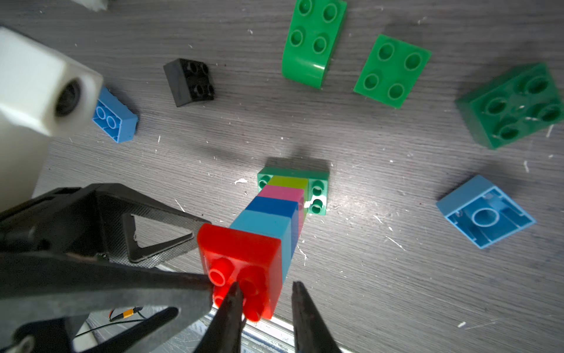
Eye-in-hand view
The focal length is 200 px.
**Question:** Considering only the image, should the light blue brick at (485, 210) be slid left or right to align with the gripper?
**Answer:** left

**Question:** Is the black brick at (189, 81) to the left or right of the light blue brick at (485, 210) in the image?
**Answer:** left

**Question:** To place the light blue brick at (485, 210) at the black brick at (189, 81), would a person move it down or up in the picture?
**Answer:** up

